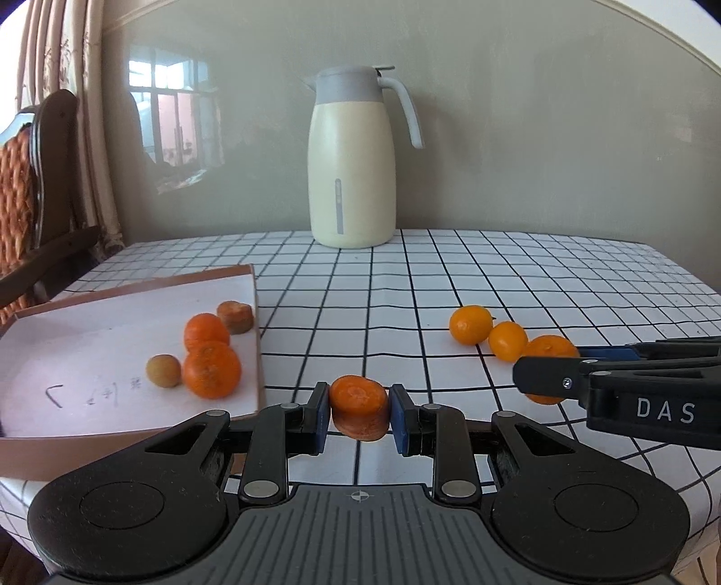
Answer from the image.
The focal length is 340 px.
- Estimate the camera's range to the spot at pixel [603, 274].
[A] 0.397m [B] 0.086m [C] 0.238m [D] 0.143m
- A
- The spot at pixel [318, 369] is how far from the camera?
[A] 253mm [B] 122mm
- A
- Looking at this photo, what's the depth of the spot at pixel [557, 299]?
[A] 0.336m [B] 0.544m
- A
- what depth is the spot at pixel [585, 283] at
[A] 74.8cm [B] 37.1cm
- B
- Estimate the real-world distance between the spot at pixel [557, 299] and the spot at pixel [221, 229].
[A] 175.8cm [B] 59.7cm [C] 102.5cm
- B
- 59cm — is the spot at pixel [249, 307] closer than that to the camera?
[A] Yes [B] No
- A
